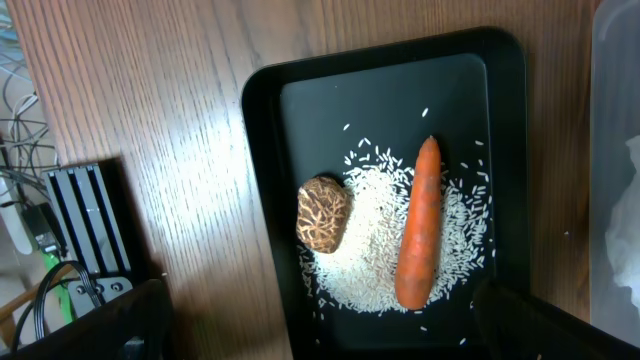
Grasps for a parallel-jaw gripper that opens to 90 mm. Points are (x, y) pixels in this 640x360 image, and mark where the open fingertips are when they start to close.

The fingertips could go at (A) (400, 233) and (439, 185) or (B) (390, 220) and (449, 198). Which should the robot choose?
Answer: B

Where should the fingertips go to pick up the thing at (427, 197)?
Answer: [[390, 220], [450, 225]]

